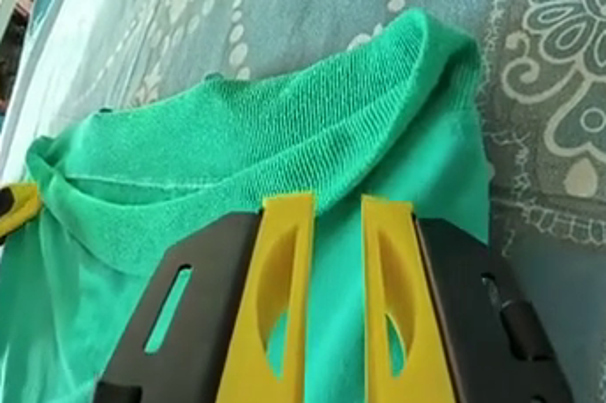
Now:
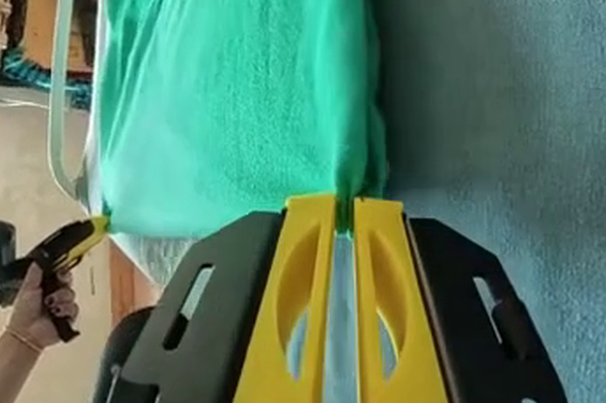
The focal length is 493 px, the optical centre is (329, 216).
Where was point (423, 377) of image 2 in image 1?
moved
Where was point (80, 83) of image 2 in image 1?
out of view
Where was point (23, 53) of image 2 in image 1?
out of view
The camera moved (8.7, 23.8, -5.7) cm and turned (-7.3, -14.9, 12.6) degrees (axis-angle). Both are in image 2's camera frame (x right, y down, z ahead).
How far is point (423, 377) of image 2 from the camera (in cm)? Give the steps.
Same point in image 1: it moved, so can't triangulate
Estimated depth ≈ 7.7 cm
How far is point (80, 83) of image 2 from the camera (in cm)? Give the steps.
Same point in image 1: out of view, so can't triangulate
Estimated depth ≈ 228.0 cm
